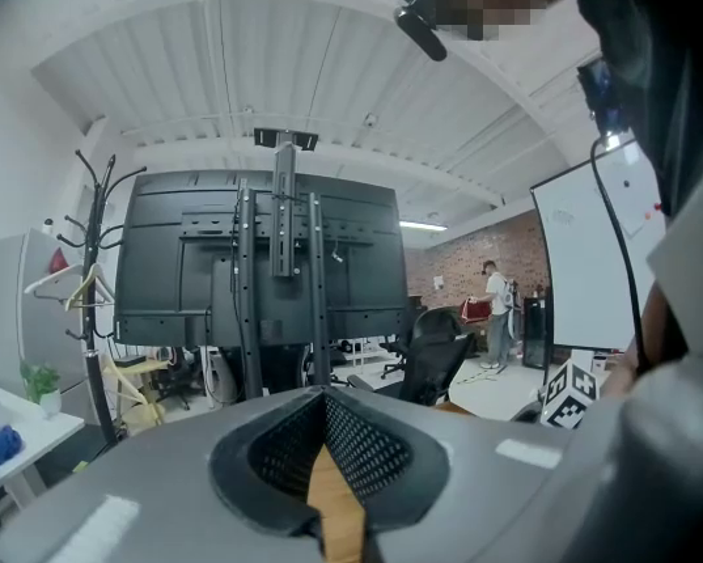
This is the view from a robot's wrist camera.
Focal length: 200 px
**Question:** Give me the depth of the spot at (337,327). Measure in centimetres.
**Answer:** 67.4

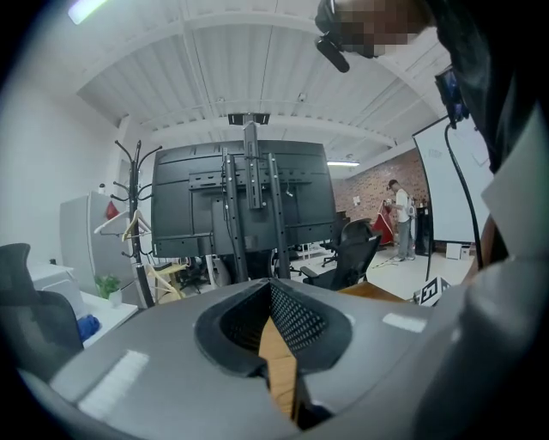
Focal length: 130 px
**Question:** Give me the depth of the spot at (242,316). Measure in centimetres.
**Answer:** 7.3

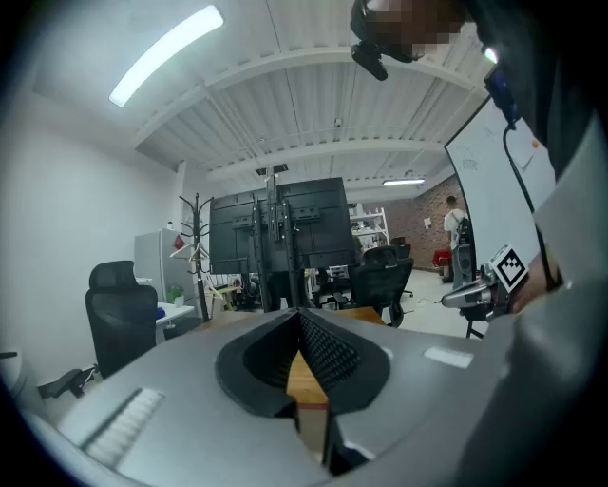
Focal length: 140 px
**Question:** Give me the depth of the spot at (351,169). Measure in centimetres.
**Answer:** 308.3

